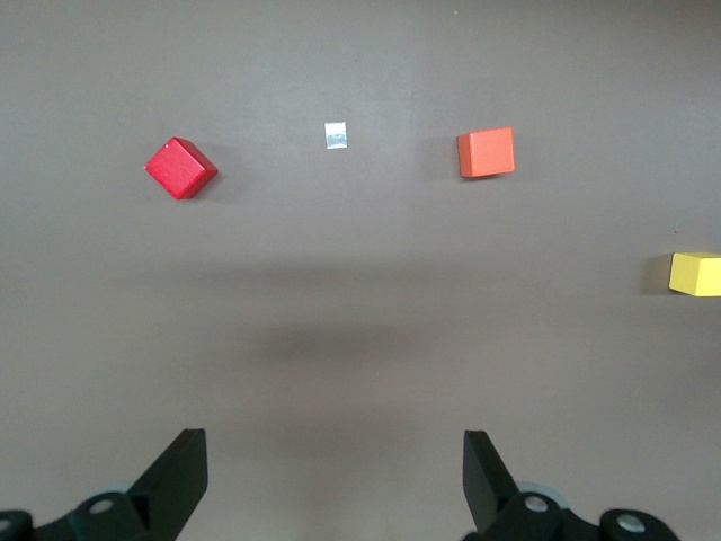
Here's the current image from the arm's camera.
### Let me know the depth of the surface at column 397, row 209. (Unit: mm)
Roughly 544 millimetres.

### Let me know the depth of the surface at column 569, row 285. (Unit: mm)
Roughly 582 millimetres.

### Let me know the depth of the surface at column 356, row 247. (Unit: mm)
Roughly 551 millimetres.

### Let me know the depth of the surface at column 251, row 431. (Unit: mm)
Roughly 595 millimetres.

